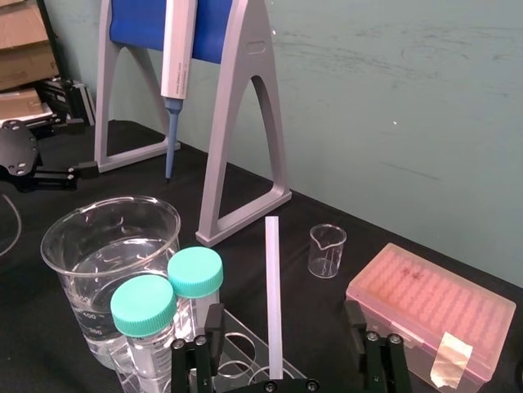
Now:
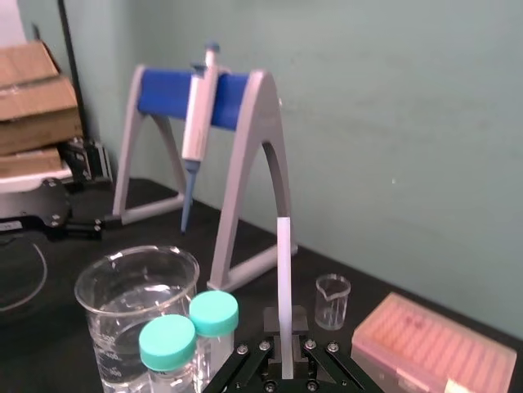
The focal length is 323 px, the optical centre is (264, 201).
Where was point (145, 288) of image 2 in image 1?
[123, 242]
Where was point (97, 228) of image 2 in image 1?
[70, 176]
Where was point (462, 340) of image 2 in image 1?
[460, 291]
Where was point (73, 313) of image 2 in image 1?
hidden
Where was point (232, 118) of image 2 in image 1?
[216, 49]
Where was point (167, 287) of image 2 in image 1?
[148, 240]
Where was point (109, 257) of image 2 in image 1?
[81, 209]
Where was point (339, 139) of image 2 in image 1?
[338, 76]
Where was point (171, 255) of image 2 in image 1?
[148, 205]
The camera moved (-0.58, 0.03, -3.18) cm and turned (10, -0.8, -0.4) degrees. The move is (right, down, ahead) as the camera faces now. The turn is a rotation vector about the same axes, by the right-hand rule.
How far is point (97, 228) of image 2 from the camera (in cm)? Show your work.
In image 1: (70, 176)
Lens distortion: small
Corrected for the turn = (70, 176) rotated by (-10, 0.8, 0.4) degrees = (76, 231)
Parallax in x = 76 - 97 = -21 px
Pixels from centre = 76 - 264 = -188 px
Depth = (focal length × move right - pixels from centre × move ahead) / parallax = (323 × (-0.58) - (-188) × (-3.18)) / (-21) = (-187.34 - 597.84) / (-21) = -785.18 / (-21) = 37.4 cm
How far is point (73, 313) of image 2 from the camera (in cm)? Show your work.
In image 1: hidden, so can't triangulate
Depth by eye ≈ 38.2 cm
